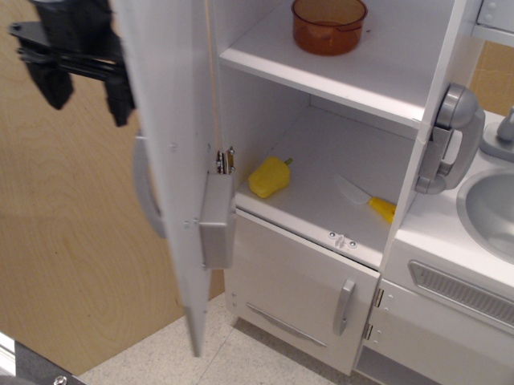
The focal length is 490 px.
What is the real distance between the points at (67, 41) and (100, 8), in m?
0.034
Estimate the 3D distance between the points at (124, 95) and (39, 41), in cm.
6.8
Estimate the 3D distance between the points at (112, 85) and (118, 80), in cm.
0.6
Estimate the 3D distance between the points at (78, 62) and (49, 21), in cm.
4.5
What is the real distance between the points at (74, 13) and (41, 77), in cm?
7.8
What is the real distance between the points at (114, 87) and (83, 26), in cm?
4.6
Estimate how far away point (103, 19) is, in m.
0.348
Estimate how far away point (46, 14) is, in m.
0.315
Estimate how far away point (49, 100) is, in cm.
39.1
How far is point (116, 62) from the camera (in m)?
0.340
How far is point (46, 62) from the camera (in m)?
0.364
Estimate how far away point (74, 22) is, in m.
0.315
